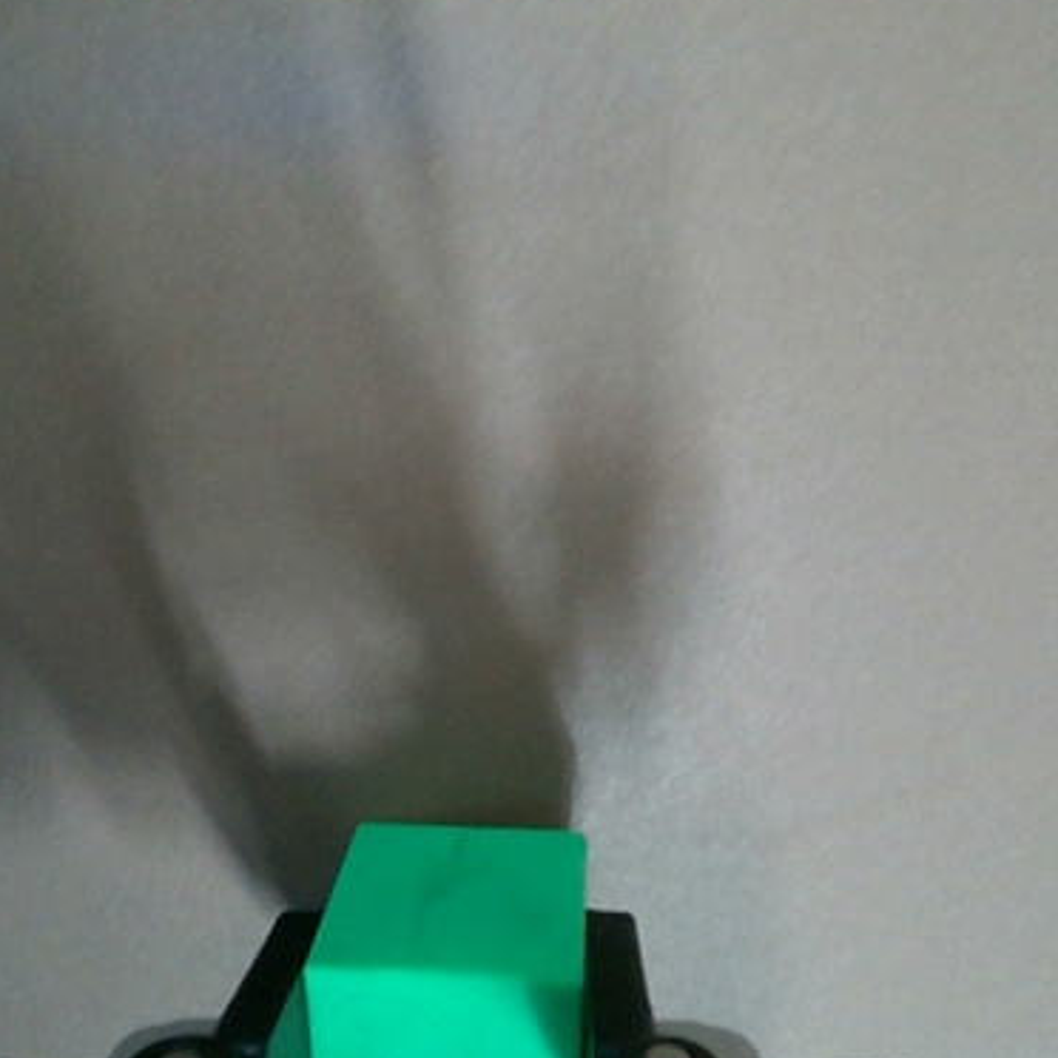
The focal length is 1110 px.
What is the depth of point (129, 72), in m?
0.13
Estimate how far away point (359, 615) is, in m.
0.16
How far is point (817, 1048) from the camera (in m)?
0.20
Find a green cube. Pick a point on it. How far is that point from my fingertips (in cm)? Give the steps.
Where the fingertips would meet: at (454, 1023), depth ≈ 16.4 cm
Green cube: at (453, 1008), depth ≈ 13.0 cm
Ahead = object depth - fingertip depth = 13.0 - 16.4 = -3.4 cm
Right of the fingertips ≈ 0.2 cm
Down from the fingertips ≈ -1.5 cm
Distance = sqrt(ahead^2 + right^2 + down^2) = sqrt((-3.4)^2 + 0.2^2 + (-1.5)^2) = 3.7 cm
